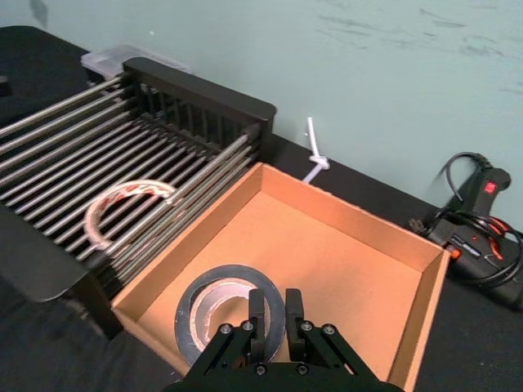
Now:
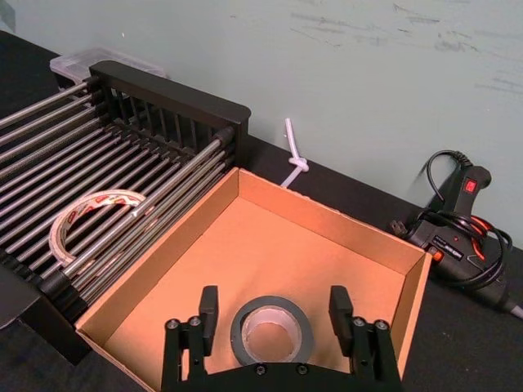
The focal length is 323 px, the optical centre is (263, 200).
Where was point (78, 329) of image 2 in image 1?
[115, 306]
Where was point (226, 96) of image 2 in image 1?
[250, 94]
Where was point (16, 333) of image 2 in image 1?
[56, 308]
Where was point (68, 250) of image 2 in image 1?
[102, 234]
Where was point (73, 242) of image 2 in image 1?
[106, 228]
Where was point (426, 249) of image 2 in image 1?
[444, 247]
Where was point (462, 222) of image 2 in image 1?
[481, 222]
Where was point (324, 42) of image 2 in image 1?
[350, 43]
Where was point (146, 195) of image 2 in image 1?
[175, 186]
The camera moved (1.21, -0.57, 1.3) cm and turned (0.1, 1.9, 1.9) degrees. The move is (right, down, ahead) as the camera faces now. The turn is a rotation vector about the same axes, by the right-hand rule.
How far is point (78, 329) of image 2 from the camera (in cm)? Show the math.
Same point in image 1: (115, 306)
Lens distortion: small
Without the rotation = (115, 306) rotated by (-0.1, -1.9, -1.9) degrees = (105, 313)
Shift in x = 105 - 78 = 27 px
Pixels from centre = 105 - 263 = -158 px
Depth = (focal length · move right - pixels from centre · move ahead) / shift = (323 · 1.21 - (-158) · 1.3) / 27 = (390.83 - (-205.4)) / 27 = 596.23 / 27 = 22.1 cm
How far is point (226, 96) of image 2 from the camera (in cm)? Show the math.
Same point in image 1: (250, 94)
Lens distortion: small
Without the rotation = (250, 94) rotated by (-0.1, -1.9, -1.9) degrees = (236, 95)
Shift in x = 236 - 226 = 10 px
Pixels from centre = 236 - 263 = -27 px
Depth = (focal length · move right - pixels from centre · move ahead) / shift = (323 · 1.21 - (-27) · 1.3) / 10 = (390.83 - (-35.1)) / 10 = 425.93 / 10 = 42.6 cm
